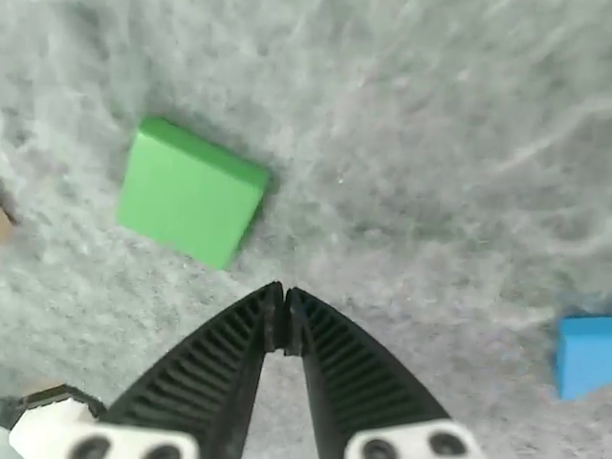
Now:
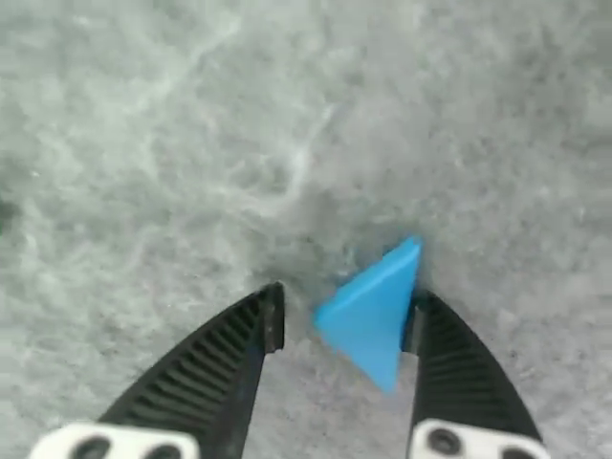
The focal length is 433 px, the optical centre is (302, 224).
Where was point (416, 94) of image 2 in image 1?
out of view
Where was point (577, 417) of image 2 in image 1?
out of view
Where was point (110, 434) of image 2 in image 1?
on the gripper
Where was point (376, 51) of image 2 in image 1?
out of view
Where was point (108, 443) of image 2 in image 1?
on the gripper
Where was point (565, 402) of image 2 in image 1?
out of view
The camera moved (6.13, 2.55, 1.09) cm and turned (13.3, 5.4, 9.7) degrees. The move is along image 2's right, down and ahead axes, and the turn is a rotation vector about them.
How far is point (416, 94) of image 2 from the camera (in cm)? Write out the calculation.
Same point in image 1: out of view, so can't triangulate
Estimated depth ≈ 9.9 cm
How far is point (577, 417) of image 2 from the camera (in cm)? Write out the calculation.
Same point in image 1: out of view, so can't triangulate
Estimated depth ≈ 14.3 cm
